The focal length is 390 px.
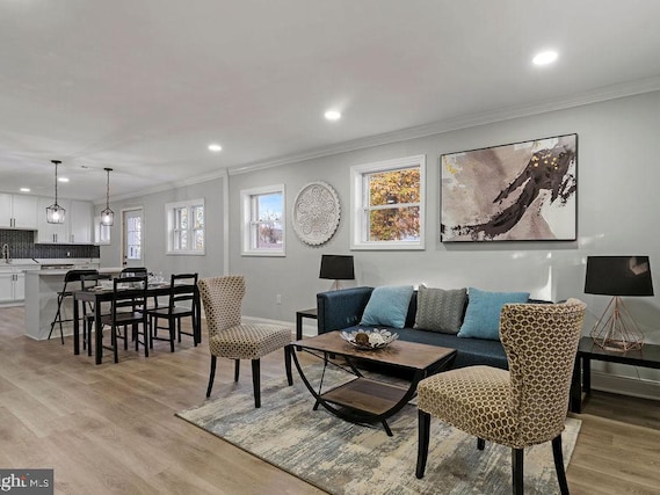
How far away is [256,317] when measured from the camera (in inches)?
235

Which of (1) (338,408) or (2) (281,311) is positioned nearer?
(1) (338,408)

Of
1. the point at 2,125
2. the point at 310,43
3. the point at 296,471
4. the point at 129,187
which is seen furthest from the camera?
the point at 129,187

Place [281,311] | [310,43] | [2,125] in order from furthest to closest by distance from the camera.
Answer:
1. [281,311]
2. [2,125]
3. [310,43]

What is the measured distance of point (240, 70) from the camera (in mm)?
2922

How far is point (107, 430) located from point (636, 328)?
4.01 metres

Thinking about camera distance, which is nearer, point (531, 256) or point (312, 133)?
point (531, 256)

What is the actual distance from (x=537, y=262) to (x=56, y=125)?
506 centimetres

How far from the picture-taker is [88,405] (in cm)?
306

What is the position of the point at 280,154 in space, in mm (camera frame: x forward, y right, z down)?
(5488, -697, -1313)

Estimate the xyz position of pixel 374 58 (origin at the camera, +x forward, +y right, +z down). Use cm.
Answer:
(271, 31, -133)

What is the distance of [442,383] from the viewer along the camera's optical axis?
6.47 ft

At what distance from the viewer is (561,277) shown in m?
3.37

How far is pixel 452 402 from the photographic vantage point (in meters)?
1.85

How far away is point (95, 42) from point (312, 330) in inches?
149

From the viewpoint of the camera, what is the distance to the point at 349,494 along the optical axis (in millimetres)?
1878

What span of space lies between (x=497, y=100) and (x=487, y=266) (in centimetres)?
156

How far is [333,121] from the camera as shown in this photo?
13.3 feet

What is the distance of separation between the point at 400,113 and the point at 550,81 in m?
1.31

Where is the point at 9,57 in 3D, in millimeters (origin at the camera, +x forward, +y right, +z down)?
(2731, -2188, -1303)

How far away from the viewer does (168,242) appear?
761cm

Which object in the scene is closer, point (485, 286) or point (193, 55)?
point (193, 55)

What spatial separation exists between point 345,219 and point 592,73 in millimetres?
2895
